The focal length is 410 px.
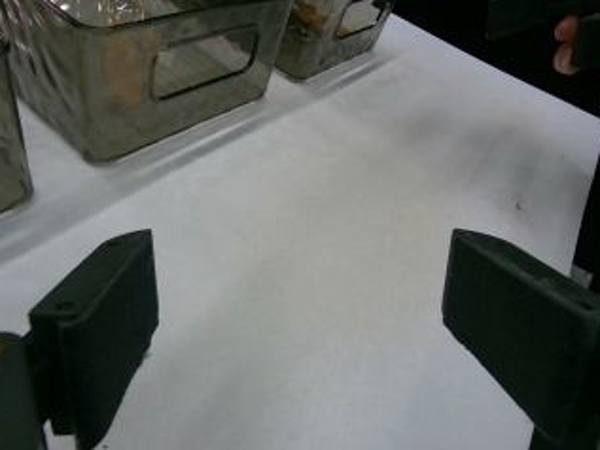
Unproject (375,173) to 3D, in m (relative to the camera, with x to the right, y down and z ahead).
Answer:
(0.052, -0.036, 0.292)

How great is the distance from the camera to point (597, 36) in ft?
0.686

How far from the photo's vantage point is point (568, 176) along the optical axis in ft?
1.261

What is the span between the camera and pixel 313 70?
13.72 inches

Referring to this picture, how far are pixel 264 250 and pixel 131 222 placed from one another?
0.068m

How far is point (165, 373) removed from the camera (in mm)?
156

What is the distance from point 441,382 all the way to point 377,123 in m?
0.212

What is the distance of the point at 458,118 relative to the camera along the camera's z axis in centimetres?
39.6

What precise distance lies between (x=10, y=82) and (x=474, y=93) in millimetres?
430

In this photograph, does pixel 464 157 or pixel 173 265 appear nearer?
pixel 173 265

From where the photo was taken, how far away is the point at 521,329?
7.7 cm

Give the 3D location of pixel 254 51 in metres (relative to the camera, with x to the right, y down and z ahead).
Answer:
(-0.029, -0.111, 0.261)

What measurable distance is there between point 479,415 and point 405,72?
1.115 feet

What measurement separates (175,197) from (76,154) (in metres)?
0.059

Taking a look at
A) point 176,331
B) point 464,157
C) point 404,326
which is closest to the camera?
point 176,331

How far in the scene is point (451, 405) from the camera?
189mm

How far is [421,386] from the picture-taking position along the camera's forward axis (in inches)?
7.50

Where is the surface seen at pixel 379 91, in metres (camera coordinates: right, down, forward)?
(0.072, -0.122, 0.381)

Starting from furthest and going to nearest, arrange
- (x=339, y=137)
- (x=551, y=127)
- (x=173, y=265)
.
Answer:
(x=551, y=127)
(x=339, y=137)
(x=173, y=265)

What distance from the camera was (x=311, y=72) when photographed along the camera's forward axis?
0.348 meters

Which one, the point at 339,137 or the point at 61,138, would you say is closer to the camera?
the point at 61,138

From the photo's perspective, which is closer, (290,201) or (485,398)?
(485,398)

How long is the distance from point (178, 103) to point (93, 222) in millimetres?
85
